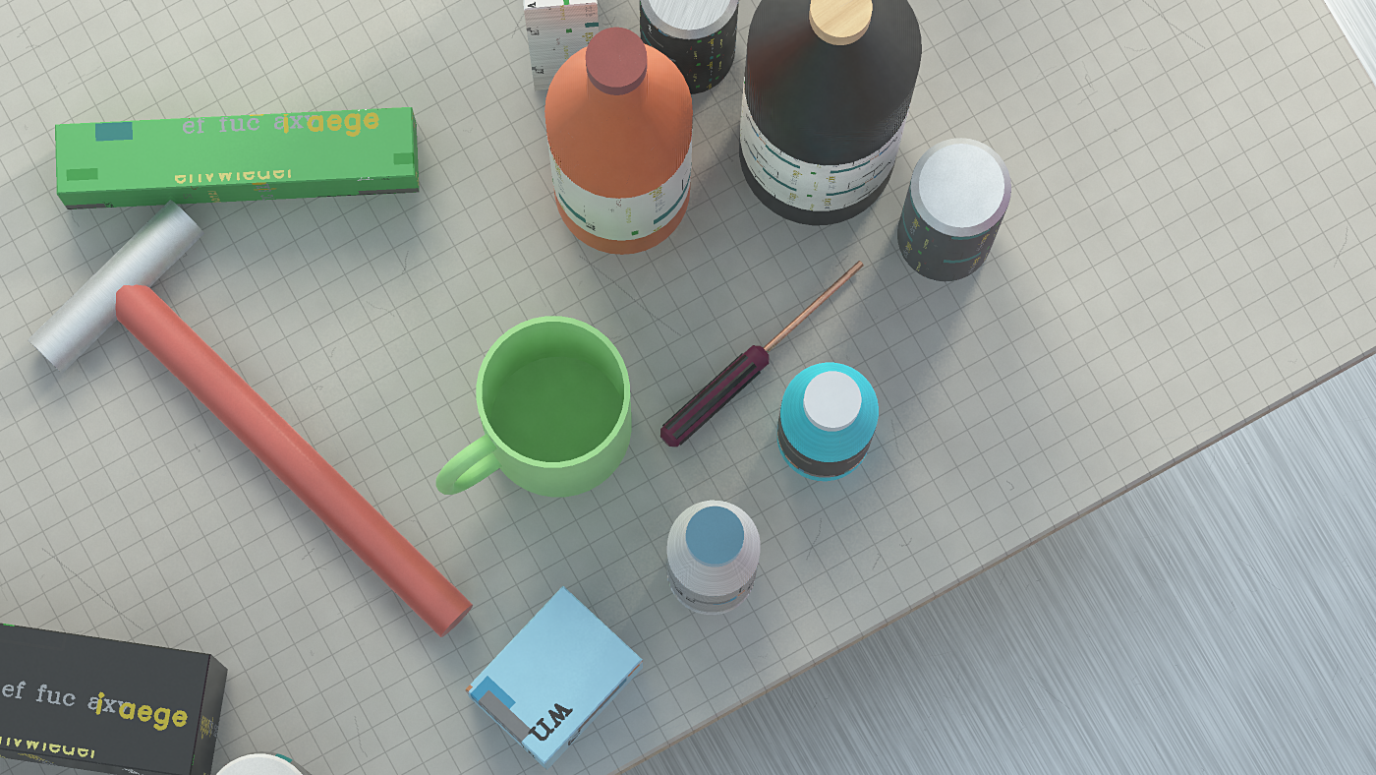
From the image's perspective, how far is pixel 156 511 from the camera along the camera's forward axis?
225.3 cm

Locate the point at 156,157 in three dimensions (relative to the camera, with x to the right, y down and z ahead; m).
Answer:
(-0.291, -0.126, 2.242)

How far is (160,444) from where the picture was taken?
2.259m

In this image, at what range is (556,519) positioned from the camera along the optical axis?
225.4 cm

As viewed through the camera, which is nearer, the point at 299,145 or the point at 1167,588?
the point at 299,145

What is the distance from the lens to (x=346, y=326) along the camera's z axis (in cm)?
227.1

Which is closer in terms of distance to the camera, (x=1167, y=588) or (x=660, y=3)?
(x=660, y=3)

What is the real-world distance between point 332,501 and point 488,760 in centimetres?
16.5

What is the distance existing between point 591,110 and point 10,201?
40.3cm

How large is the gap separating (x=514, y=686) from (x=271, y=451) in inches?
7.44

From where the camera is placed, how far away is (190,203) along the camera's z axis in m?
2.279

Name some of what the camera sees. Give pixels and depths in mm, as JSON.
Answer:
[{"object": "box", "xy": [554, 678], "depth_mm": 2191}]

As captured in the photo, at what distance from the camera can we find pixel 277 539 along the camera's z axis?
2251mm

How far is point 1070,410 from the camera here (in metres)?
2.265

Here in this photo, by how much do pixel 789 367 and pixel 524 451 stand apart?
154 mm

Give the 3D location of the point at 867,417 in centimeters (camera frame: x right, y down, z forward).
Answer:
(9.5, 1.6, 216.7)

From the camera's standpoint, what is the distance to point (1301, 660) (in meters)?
2.956
